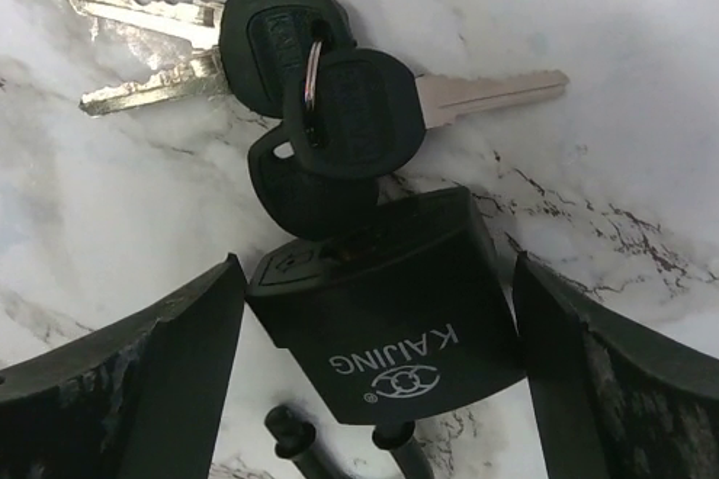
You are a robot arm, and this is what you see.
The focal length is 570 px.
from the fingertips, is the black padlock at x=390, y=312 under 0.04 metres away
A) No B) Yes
B

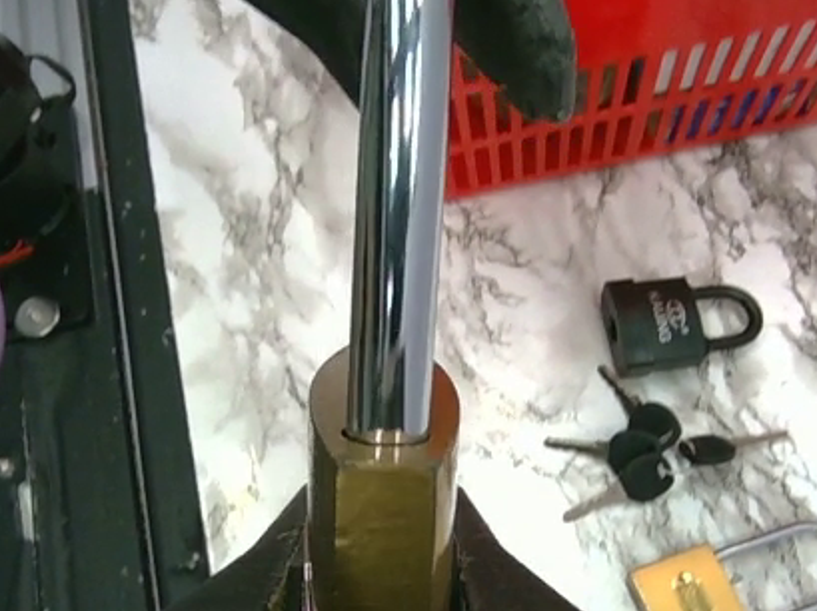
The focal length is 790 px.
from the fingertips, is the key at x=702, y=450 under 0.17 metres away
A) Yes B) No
B

